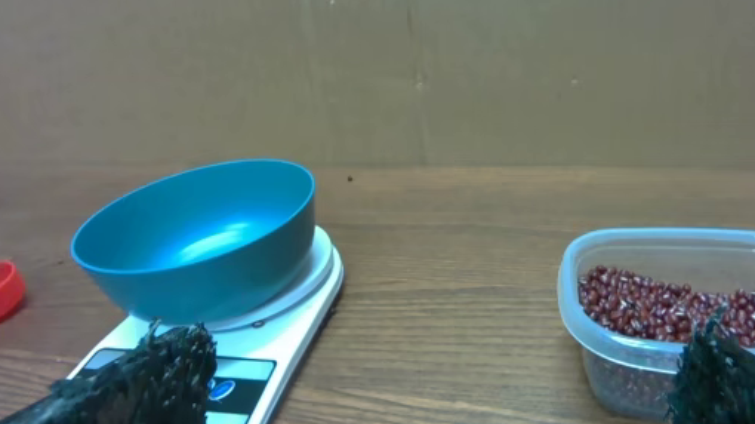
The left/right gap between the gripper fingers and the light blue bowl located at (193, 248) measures 225 millimeters left.
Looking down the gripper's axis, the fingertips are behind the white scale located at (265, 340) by 187 millimeters.
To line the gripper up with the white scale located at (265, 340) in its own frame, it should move 132 millimeters left and 174 millimeters down.
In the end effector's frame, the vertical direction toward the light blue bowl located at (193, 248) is down.
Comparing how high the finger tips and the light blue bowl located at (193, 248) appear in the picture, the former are lower.
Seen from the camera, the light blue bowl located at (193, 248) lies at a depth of 414 millimeters.
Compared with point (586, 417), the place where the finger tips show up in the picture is higher.
